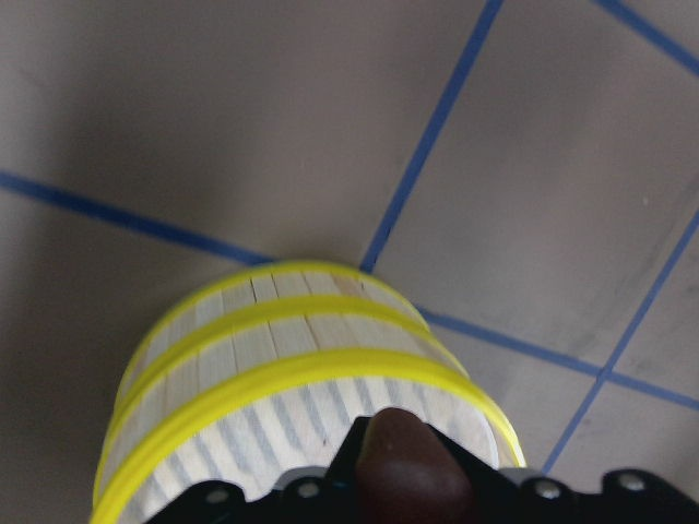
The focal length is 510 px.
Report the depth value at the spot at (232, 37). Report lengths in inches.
10.6 in.
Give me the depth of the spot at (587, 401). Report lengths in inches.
The depth is 17.1 in.
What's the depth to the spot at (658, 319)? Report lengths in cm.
Close to 42.4 cm.
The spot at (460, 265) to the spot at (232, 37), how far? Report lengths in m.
Best guess: 0.204 m.
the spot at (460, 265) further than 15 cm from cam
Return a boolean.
True
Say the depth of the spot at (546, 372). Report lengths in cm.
It's roughly 41.0 cm from the lens.
